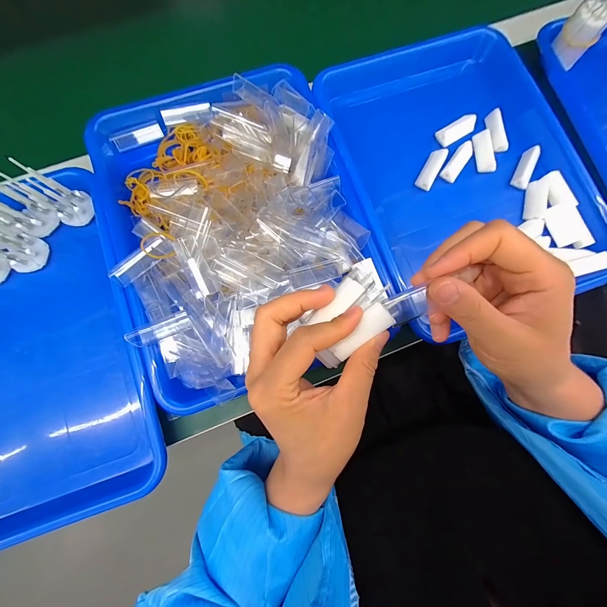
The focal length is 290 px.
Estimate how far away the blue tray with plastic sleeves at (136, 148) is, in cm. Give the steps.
Edges: (122, 105), (240, 395)
Real size ≈ 32.2 cm
Size in pixels = √((240 - 122)² + (395 - 105)²) = 313 px
Depth = focal length × real size / size in pixels = 290 × 32.2 / 313 = 29.8 cm
